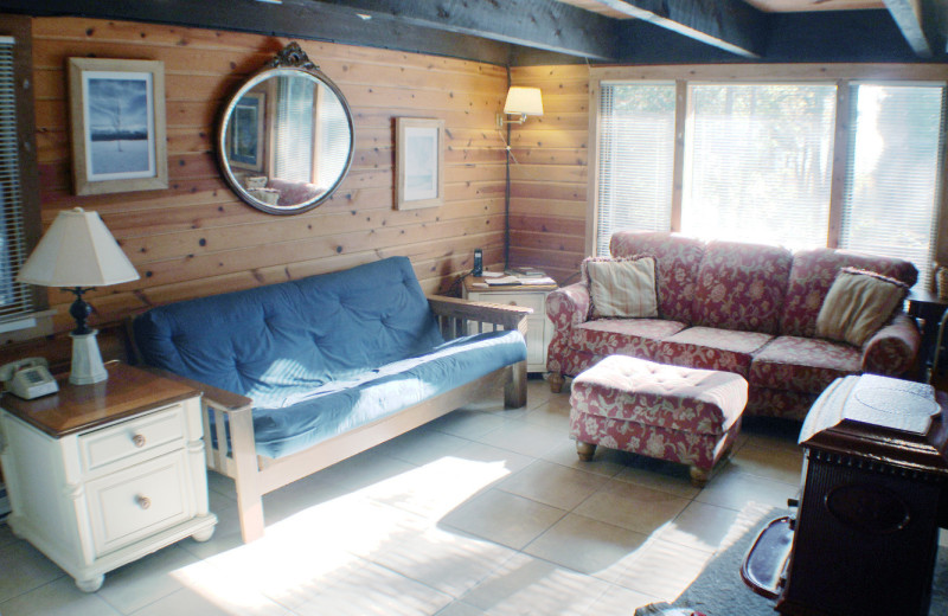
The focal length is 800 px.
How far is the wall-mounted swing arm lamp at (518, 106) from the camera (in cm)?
505.1
